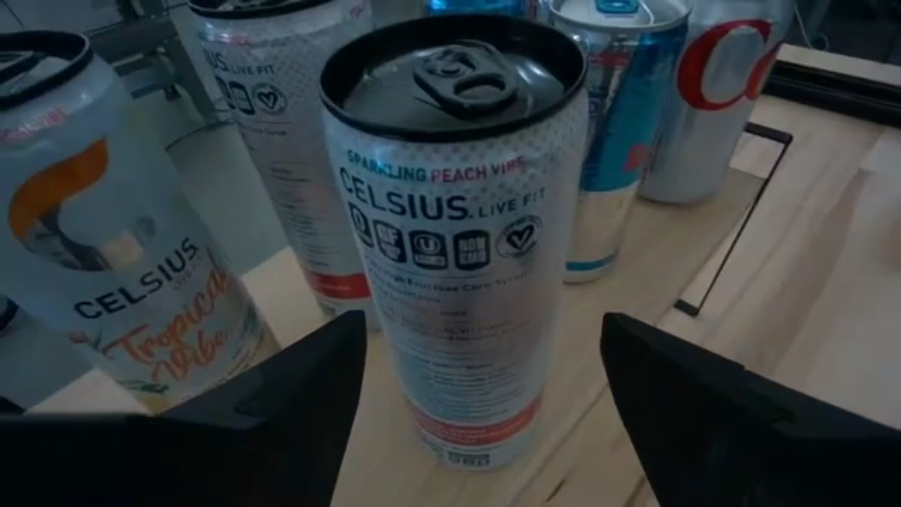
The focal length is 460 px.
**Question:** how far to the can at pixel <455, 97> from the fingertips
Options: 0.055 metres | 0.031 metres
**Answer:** 0.055 metres

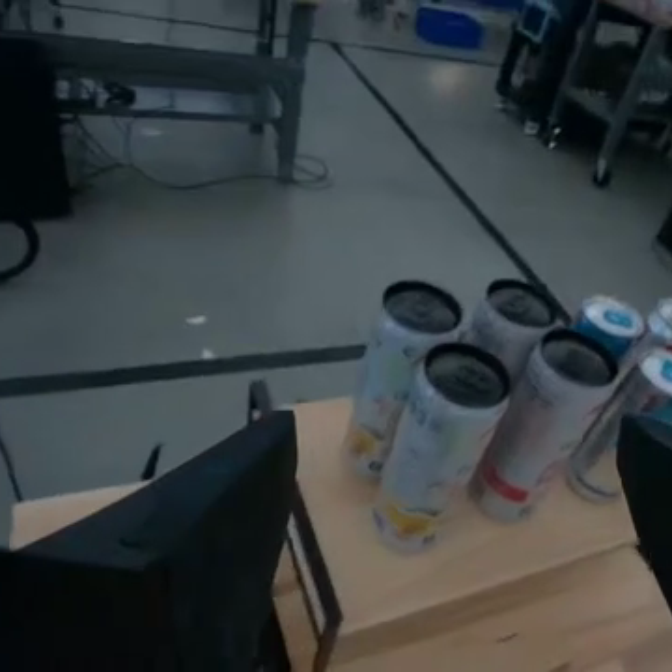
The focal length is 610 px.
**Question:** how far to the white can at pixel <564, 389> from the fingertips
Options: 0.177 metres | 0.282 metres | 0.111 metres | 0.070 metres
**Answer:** 0.282 metres

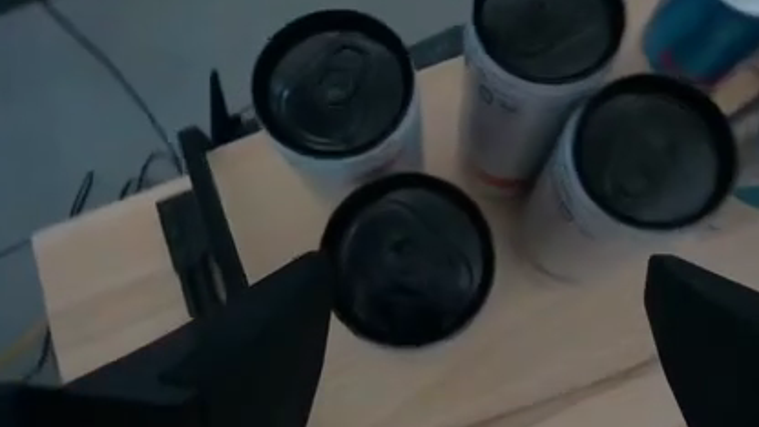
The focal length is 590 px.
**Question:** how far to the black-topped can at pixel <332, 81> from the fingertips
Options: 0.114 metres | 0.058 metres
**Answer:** 0.114 metres

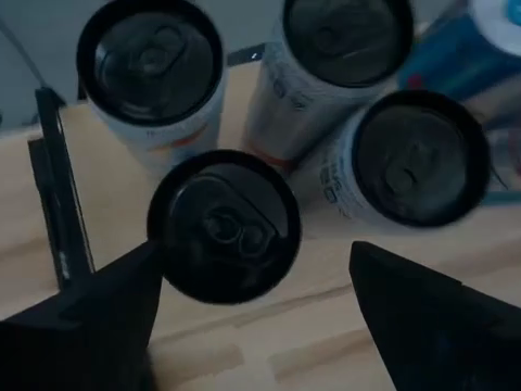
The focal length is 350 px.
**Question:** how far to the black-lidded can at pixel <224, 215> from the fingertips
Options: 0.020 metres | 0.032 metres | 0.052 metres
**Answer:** 0.020 metres

